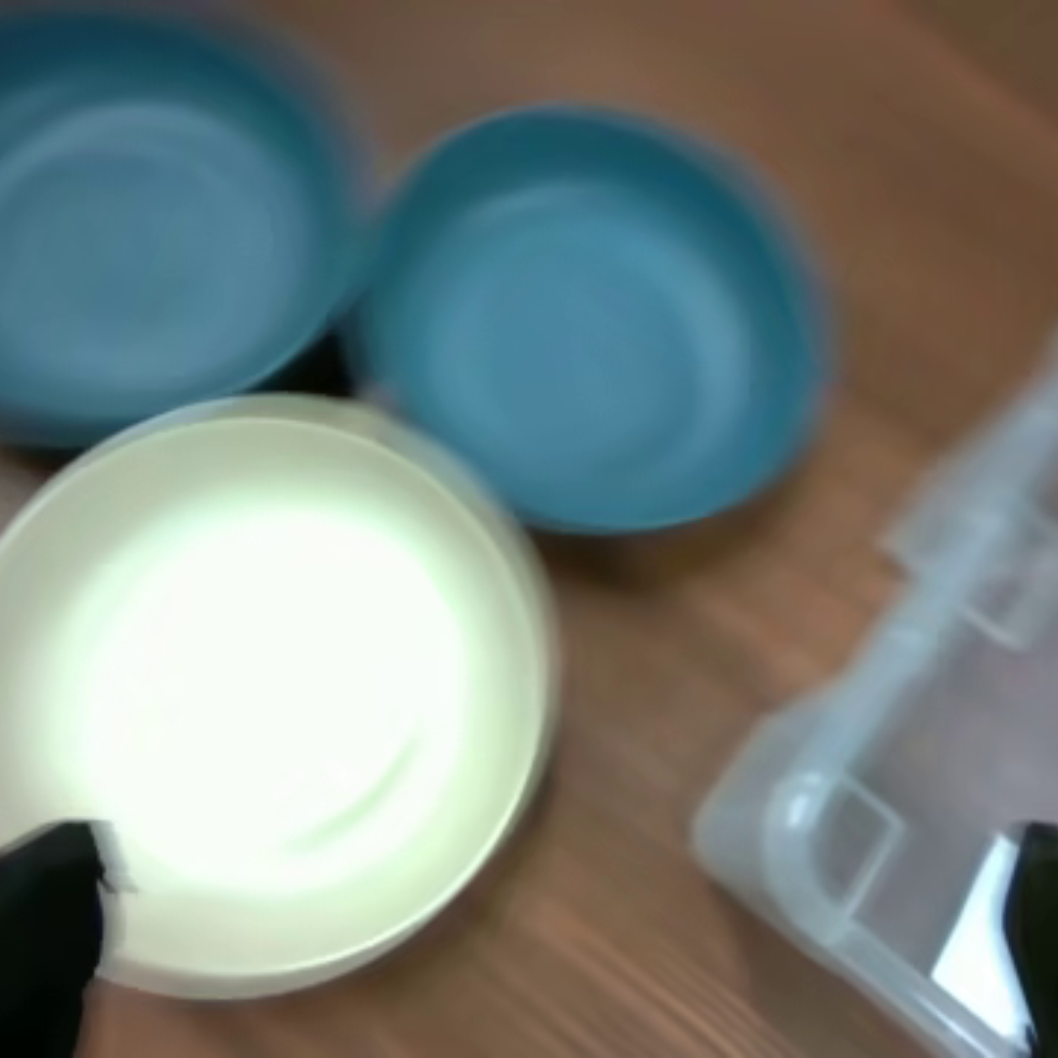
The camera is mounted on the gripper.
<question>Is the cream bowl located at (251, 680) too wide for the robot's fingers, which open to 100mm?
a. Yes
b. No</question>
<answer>a.</answer>
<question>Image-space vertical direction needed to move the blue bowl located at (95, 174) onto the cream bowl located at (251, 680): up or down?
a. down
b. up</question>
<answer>a.</answer>
